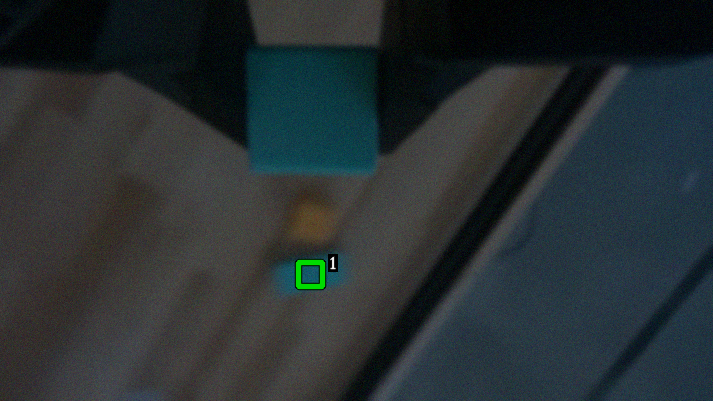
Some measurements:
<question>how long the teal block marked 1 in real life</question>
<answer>7 cm</answer>
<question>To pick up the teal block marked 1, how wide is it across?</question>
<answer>3 cm</answer>
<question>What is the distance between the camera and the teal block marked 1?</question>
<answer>32 cm</answer>
